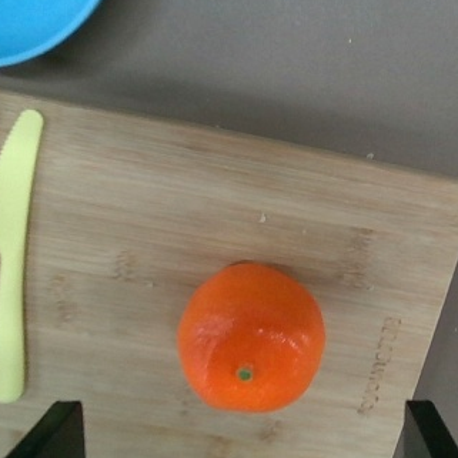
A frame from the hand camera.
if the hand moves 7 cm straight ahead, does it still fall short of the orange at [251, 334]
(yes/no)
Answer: Yes
